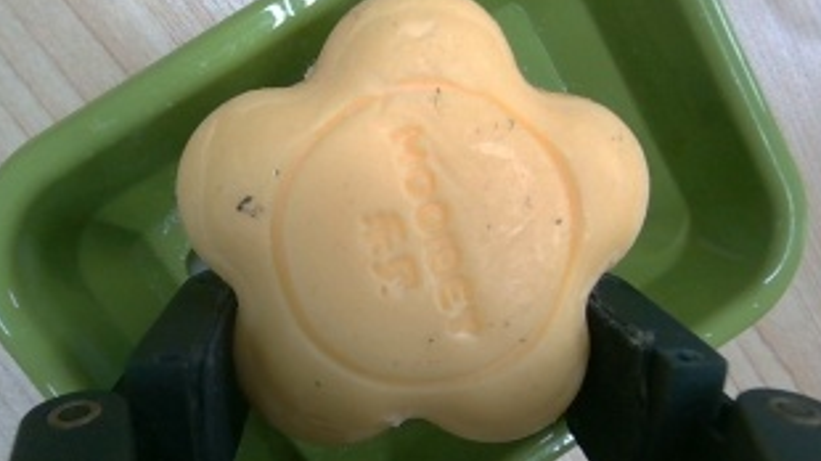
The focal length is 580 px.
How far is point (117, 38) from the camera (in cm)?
11.3
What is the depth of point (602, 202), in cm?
6.0
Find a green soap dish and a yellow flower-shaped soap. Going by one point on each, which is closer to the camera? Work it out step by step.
Green soap dish: at (56, 237), depth ~ 9.4 cm
Yellow flower-shaped soap: at (417, 210), depth ~ 5.5 cm
Compare the depths: 5.5 < 9.4
Closer to the camera: yellow flower-shaped soap
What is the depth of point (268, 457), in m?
0.12
